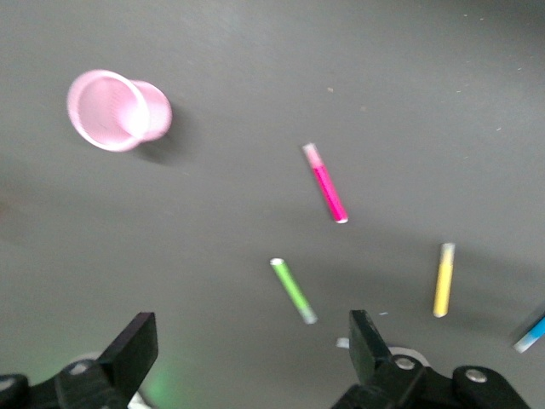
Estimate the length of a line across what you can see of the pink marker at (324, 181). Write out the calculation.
True span ≈ 13.4 cm
Opposite edges: (307, 144), (343, 223)
Span in the image = √((343 - 307)² + (223 - 144)²) = 87 px
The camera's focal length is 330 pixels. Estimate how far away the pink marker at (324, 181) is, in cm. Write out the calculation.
Depth = focal length × true span / span in the image = 330 × 13.4 / 87 = 50.8 cm
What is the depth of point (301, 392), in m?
0.623
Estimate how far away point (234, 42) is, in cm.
45.2
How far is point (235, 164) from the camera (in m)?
0.500
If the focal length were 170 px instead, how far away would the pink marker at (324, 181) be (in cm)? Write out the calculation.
Depth = focal length × true span / span in the image = 170 × 13.4 / 87 = 26.2 cm
